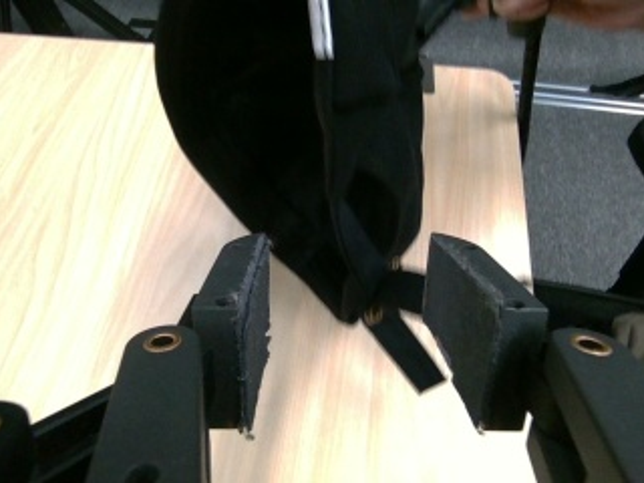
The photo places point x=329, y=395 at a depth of 27.6 centimeters.
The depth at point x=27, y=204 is 35.3 centimeters.
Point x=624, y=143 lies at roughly 125.8 centimeters from the camera.
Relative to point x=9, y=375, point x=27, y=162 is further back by 9.3 centimeters.
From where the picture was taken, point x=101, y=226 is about 34.1 centimeters away.
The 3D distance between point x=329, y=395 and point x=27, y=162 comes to 32.9 centimeters.
